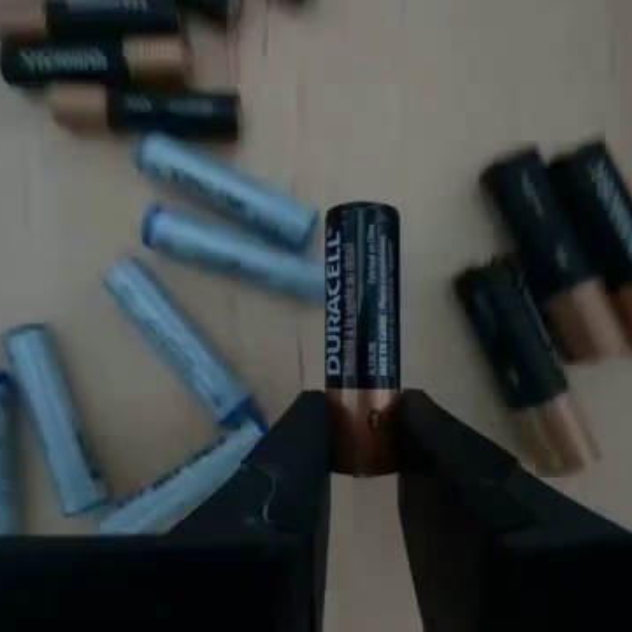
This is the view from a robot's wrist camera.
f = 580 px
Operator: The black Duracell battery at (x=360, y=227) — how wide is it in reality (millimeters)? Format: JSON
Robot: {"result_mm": 13}
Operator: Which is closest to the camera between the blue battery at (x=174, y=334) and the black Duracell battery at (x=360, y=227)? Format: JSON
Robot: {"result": "black Duracell battery"}
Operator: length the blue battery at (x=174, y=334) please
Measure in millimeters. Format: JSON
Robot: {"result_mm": 45}
